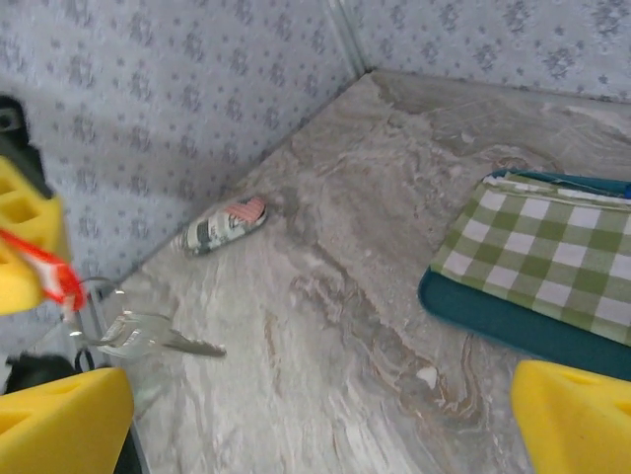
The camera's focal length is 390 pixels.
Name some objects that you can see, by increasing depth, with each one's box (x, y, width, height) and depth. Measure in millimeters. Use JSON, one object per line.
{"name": "teal tray", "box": [418, 170, 213, 211], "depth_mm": 360}
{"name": "green checkered cloth", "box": [431, 174, 200, 172], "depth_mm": 388}

